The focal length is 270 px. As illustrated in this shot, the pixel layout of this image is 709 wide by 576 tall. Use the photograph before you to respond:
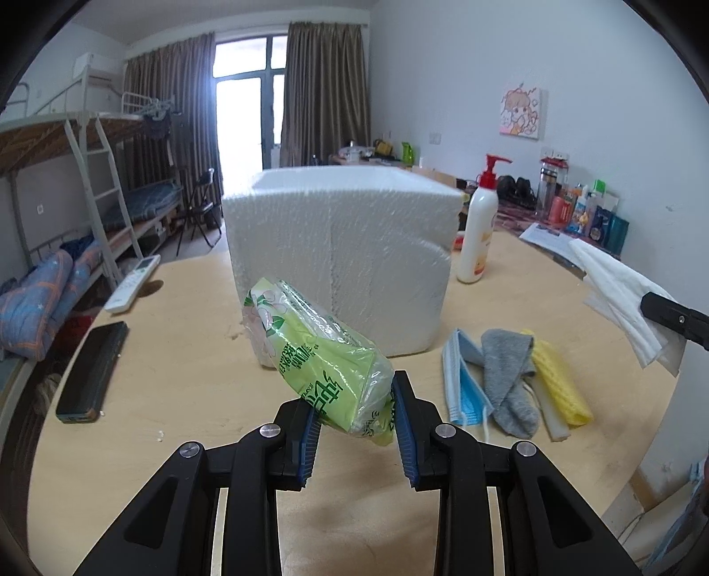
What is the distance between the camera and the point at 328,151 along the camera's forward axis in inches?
121.82

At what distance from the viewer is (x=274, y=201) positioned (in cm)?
16.0

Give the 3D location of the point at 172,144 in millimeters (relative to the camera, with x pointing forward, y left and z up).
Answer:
(2122, 2066, 1846)

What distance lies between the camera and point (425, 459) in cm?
6.9

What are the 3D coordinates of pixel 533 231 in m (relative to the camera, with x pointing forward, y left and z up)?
(0.686, -0.544, 0.236)

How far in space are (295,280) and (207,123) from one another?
3.703 meters

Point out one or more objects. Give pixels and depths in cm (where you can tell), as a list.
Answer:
- yellow foam net [560,381]
- lotion pump bottle [478,226]: 34.4 cm
- grey sock [509,381]: 18.8 cm
- white foam box [340,248]: 18.8 cm
- green tissue pack [309,346]: 9.6 cm
- white remote [132,282]: 35.0 cm

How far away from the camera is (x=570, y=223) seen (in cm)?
82.1

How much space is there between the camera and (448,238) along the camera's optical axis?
202 mm

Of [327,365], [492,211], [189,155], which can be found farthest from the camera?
[189,155]

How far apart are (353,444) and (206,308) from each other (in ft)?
0.875

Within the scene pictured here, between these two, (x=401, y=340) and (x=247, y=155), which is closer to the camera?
(x=401, y=340)

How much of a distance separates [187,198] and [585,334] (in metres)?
3.830

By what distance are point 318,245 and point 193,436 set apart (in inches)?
7.30

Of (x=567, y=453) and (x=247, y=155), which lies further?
(x=247, y=155)

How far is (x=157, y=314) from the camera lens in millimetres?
313

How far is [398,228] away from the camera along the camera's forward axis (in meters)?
0.188

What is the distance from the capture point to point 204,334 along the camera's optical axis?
0.942 ft
